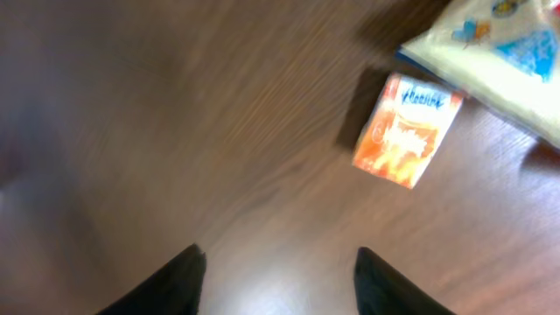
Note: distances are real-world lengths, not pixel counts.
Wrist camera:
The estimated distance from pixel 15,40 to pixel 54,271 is 32.6 centimeters.
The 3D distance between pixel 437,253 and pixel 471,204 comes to 6.0 centimeters.
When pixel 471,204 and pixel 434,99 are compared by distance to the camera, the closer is pixel 434,99.
